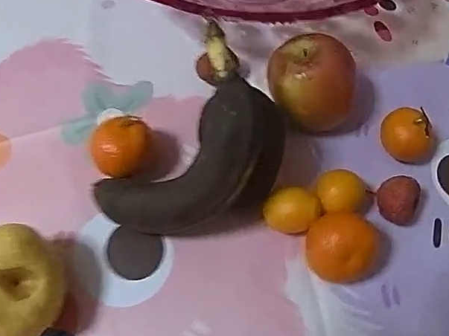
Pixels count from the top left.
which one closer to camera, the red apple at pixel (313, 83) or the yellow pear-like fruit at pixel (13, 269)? The yellow pear-like fruit, by the look of it.
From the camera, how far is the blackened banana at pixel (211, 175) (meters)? 0.259 meters or so.
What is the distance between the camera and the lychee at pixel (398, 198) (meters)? That's 0.293 meters.
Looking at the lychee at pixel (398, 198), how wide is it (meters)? Close to 0.031 meters.
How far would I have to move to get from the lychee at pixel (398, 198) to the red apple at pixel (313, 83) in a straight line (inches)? About 3.7 inches.
